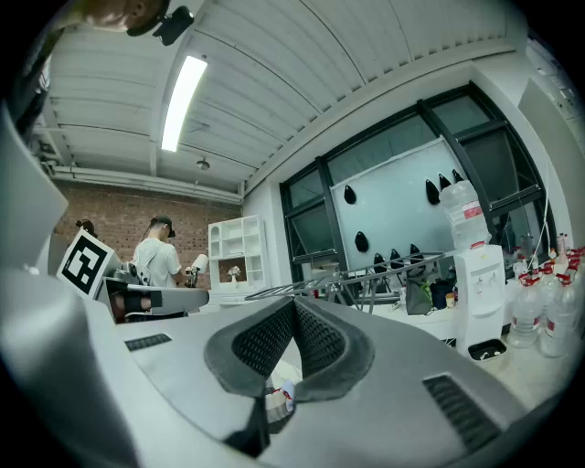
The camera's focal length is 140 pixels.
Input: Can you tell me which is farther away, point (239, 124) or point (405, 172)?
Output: point (239, 124)
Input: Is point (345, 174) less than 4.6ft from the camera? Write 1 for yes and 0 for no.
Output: 0
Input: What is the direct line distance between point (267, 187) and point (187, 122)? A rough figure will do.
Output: about 5ft
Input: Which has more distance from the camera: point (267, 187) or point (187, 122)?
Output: point (267, 187)
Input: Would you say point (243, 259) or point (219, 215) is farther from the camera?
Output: point (219, 215)
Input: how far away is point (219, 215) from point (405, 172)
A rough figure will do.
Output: about 11ft
